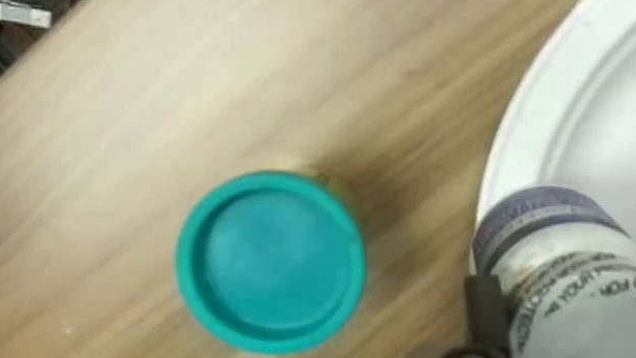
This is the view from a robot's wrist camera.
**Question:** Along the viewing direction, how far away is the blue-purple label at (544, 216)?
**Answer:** 18.0 cm

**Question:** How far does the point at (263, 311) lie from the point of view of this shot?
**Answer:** 21.4 cm

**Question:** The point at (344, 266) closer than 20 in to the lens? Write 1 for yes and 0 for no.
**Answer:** 1

